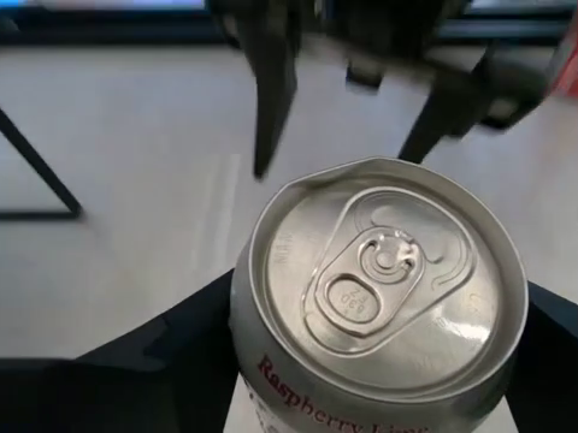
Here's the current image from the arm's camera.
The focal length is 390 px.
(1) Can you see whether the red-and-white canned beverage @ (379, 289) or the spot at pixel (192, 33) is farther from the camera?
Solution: The spot at pixel (192, 33).
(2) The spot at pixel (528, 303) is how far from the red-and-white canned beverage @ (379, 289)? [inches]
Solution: Roughly 1.1 inches.
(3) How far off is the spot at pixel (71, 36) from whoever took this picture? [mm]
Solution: Roughly 472 millimeters.
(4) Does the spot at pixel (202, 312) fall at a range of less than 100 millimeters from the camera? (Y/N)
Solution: Y.
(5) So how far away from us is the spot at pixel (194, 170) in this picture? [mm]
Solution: Roughly 338 millimeters.
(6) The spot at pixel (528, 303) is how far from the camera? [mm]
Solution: Roughly 72 millimeters.
